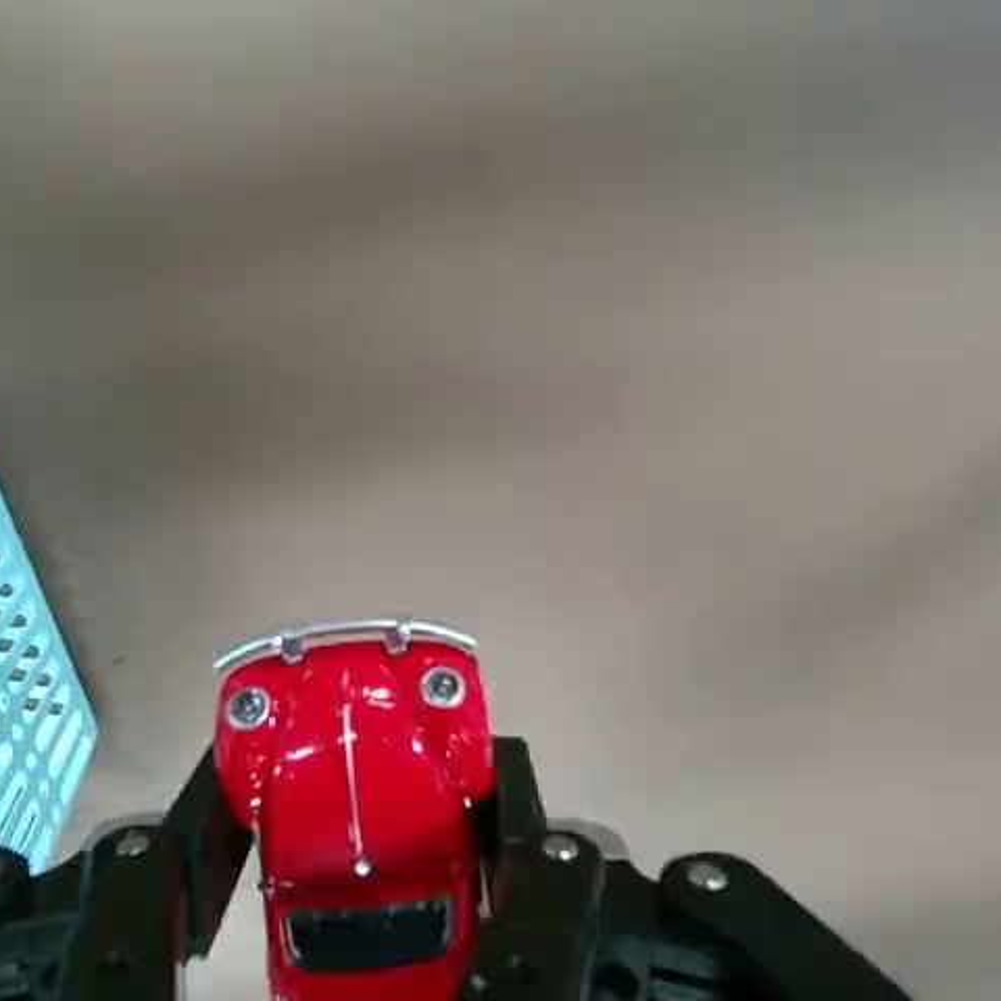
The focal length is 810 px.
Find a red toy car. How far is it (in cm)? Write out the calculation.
Pixel: (351, 735)
Edge pixels: (234, 810), (470, 810)
Size in the image = 470 − 234 = 236 px
True size ≈ 3.7 cm
Depth = focal length × true size / size in the image = 810 × 3.7 / 236 = 12.7 cm
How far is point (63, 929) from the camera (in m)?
0.082
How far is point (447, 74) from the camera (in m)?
0.364
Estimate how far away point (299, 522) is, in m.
0.451
